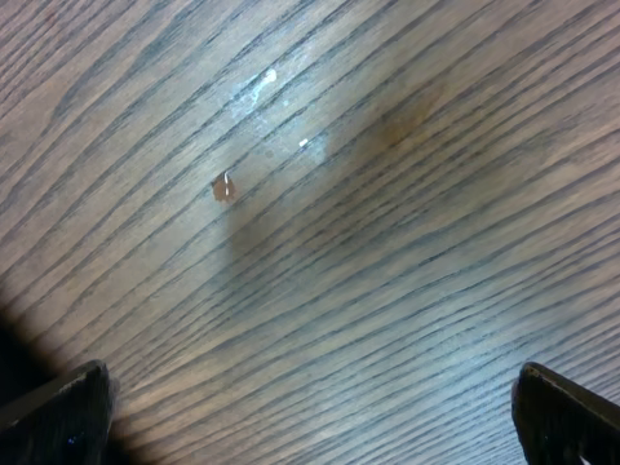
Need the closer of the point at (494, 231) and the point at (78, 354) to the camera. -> The point at (494, 231).
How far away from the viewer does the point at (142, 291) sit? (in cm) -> 18.3 centimetres.
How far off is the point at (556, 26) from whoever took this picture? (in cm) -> 14.3 centimetres.
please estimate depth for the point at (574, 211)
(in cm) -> 16.0 centimetres.
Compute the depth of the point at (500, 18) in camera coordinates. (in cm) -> 14.3 centimetres.
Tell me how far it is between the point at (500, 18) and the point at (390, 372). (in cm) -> 14.5 centimetres.
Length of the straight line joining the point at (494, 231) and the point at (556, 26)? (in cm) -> 7.5 centimetres.
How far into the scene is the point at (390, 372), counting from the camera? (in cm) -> 18.5 centimetres.
